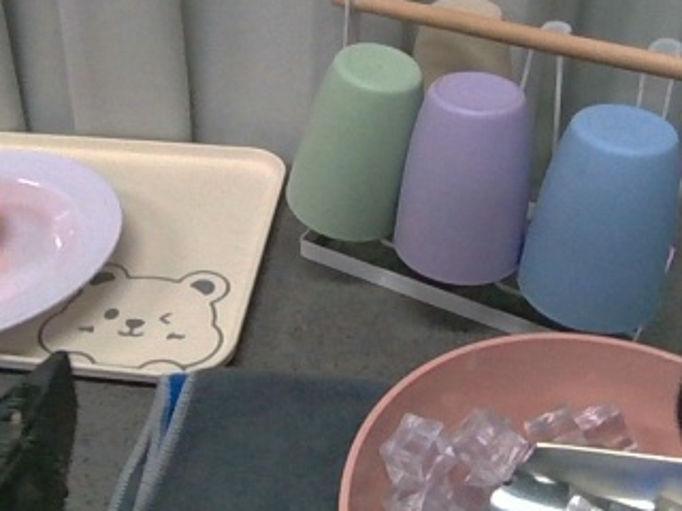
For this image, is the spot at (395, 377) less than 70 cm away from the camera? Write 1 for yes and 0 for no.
1
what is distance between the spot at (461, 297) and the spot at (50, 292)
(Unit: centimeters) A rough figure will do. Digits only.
26
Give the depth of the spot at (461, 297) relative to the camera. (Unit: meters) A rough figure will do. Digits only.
0.56
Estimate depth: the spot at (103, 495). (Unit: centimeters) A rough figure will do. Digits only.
44
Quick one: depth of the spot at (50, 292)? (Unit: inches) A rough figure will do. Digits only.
21
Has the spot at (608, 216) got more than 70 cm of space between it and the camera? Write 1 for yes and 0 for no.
0
